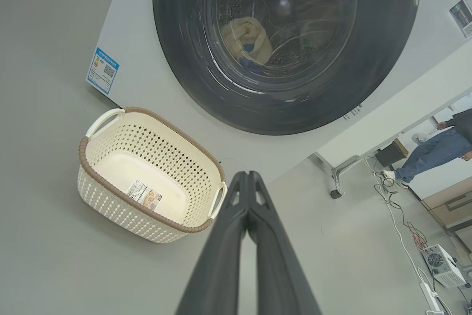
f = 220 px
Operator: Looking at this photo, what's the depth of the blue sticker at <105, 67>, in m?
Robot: 0.548m
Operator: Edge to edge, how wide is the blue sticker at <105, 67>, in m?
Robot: 0.071m
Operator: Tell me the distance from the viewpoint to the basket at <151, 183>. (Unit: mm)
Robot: 552mm
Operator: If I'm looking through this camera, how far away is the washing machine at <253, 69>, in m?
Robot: 0.532m
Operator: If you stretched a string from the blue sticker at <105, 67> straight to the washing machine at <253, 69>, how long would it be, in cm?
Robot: 37.3cm
